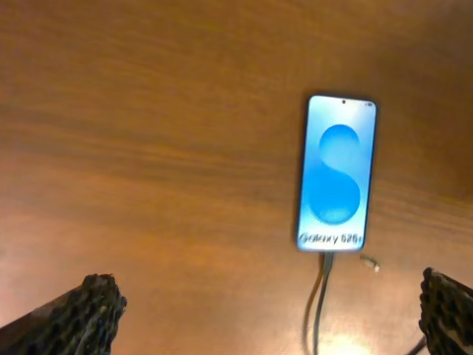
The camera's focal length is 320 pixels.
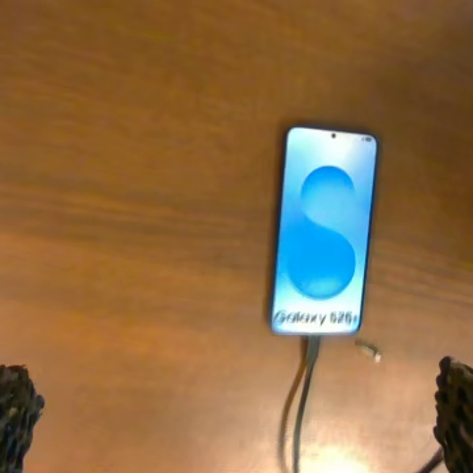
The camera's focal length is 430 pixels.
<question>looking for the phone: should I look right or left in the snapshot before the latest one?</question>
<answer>right</answer>
